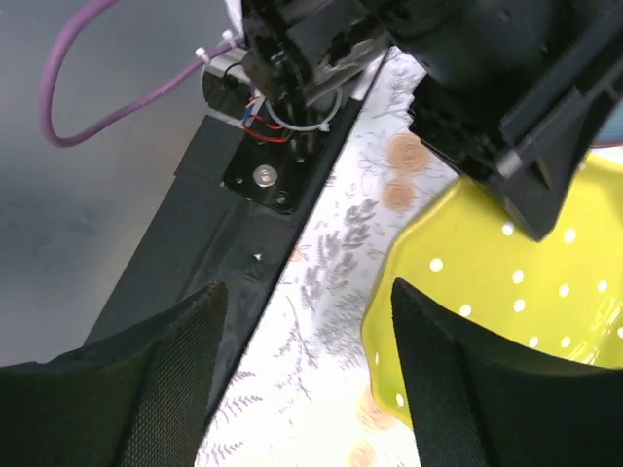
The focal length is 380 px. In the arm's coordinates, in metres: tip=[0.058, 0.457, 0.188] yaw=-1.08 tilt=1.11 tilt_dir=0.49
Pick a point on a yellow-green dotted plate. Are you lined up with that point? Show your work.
Yellow-green dotted plate: at (550, 294)
Spot straight below the gripper: (309, 309)
Offset right in the image ≈ 0.142 m
Offset up in the image ≈ 0.005 m
Image right, in the arm's axes = (cos(yaw), sin(yaw)) = (cos(-1.08), sin(-1.08)) = (0.471, -0.882)
Image up, in the arm's axes = (-sin(yaw), cos(yaw)) = (0.882, 0.471)
Move = offset right × image right + offset up × image up = 0.142 × (0.471, -0.882) + 0.005 × (0.882, 0.471) = (0.071, -0.123) m
Goal = tip + move = (0.058, 0.457) + (0.071, -0.123) = (0.129, 0.334) m
Distance to move = √(0.071² + (-0.123)²) = 0.142 m
Lined up (within 0.02 m)? 0.142 ≥ 0.02, so no
